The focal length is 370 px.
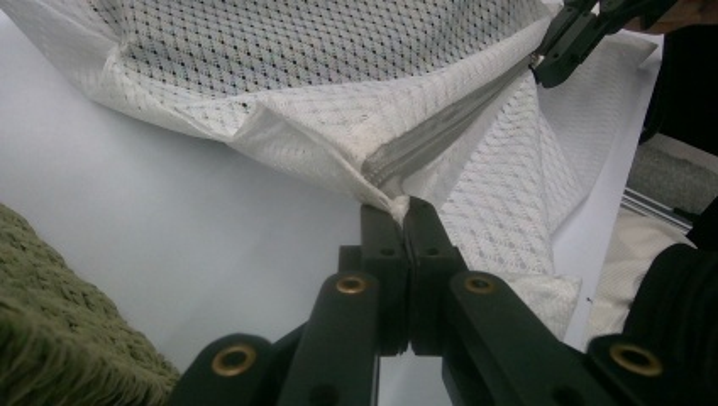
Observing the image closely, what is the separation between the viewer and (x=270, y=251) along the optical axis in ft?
0.576

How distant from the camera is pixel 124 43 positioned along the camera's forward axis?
0.190 meters

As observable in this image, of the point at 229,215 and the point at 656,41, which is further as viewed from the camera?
the point at 656,41

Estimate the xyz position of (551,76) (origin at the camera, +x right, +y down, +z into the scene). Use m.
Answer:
(0.115, -0.076, 0.218)

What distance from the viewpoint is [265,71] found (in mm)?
200

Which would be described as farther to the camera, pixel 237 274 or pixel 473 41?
pixel 473 41

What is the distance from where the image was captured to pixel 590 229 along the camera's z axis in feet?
0.687

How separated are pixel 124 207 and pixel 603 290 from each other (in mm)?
339

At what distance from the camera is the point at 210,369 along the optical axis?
0.172 feet

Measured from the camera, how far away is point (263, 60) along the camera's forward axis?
199 millimetres

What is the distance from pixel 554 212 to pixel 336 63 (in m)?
0.150

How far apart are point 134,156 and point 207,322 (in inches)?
4.09

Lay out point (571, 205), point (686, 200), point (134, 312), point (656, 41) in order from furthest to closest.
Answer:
point (686, 200) > point (656, 41) > point (571, 205) > point (134, 312)

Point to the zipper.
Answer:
(439, 141)

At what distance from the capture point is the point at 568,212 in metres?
0.210

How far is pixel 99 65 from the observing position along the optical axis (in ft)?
0.652

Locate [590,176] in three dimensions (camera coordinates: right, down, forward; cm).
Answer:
(14.7, -1.7, 23.3)

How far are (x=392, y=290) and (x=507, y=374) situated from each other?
34mm
